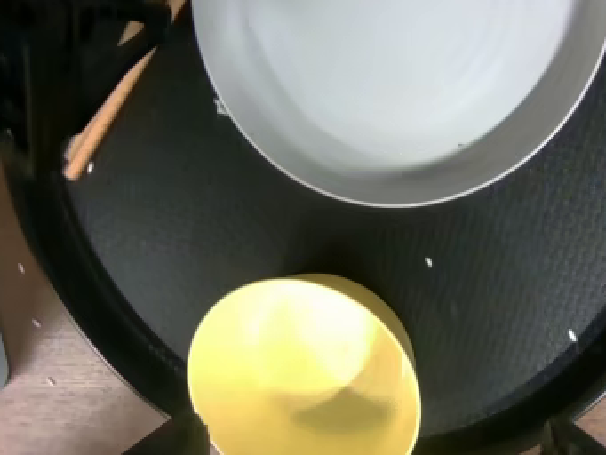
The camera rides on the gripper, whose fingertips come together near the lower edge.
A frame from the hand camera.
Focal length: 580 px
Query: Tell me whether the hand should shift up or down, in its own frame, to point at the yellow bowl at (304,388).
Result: Down.
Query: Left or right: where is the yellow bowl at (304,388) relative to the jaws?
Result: Left.
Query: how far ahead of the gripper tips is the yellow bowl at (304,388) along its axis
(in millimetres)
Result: 186 millimetres.
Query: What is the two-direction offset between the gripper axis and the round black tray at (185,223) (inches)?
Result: Left by 4.1 inches; down by 2.3 inches.
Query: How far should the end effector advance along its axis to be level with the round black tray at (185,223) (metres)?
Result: 0.226 metres.
